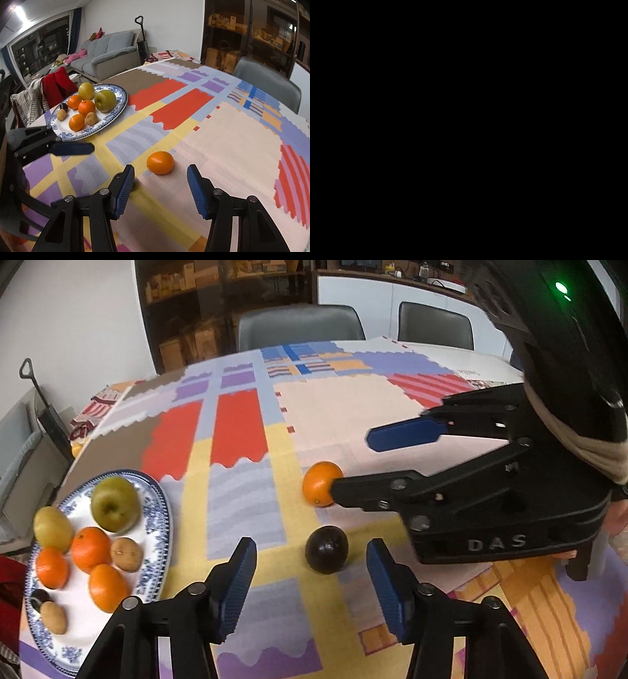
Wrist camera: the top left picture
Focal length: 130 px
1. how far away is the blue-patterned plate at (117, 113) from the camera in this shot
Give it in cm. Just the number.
24.3
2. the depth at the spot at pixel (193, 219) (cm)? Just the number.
11.6
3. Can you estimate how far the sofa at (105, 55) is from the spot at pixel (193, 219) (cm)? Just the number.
190.4
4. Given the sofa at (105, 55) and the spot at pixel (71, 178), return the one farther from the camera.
sofa at (105, 55)
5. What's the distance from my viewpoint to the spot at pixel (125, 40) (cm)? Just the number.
176.4
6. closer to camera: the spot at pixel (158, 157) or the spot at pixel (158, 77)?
spot at pixel (158, 157)
